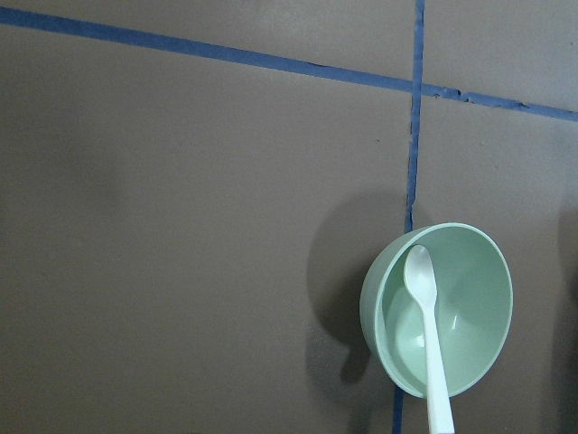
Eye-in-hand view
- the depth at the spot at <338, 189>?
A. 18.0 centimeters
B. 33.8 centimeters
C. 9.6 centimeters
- B
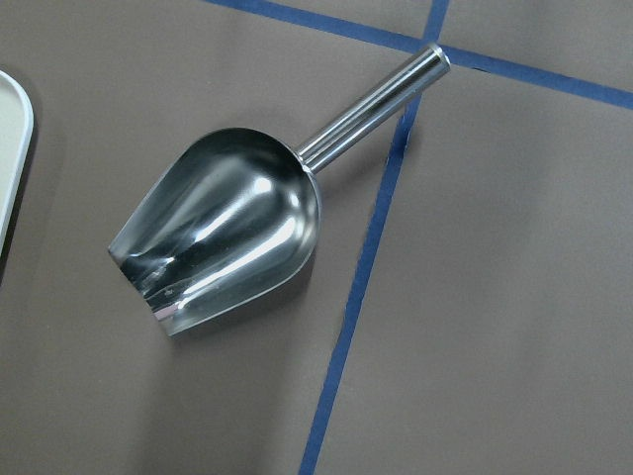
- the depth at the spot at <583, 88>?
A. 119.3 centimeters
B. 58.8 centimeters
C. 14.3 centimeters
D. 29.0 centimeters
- D
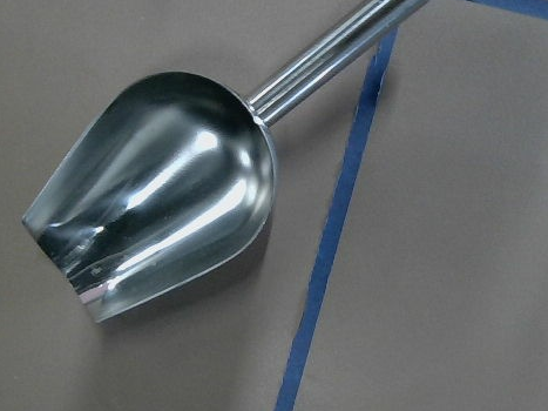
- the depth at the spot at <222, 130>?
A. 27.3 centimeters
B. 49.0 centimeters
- A
